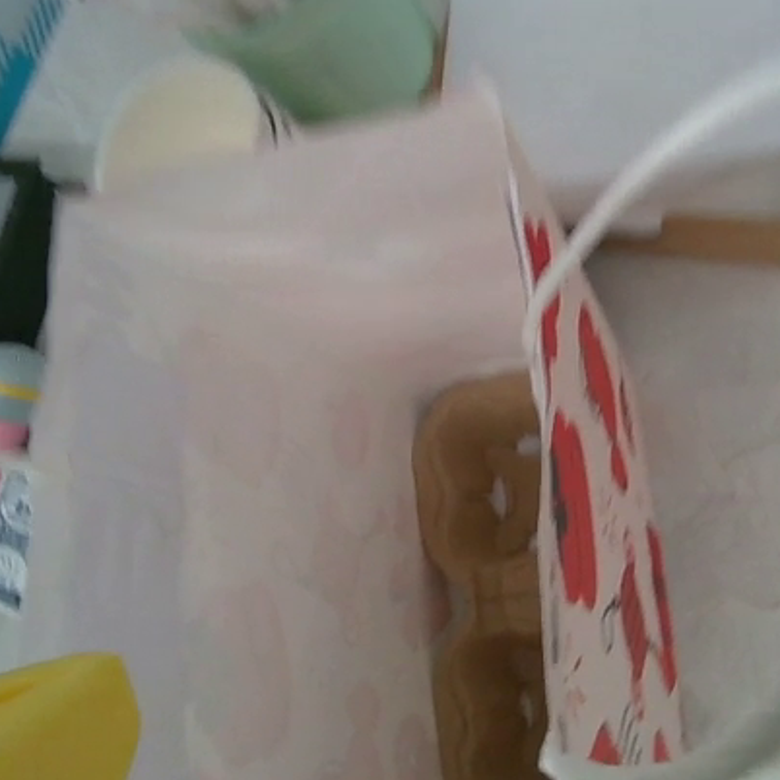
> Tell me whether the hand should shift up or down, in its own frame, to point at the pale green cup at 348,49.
up
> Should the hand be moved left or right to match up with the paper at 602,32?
right
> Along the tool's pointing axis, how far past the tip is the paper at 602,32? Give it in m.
0.396 m
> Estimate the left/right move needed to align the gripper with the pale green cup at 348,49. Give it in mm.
78 mm left
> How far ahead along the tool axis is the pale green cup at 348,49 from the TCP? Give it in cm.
34.0 cm
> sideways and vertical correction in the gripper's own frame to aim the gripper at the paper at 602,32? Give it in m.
0.052 m right, 0.071 m up
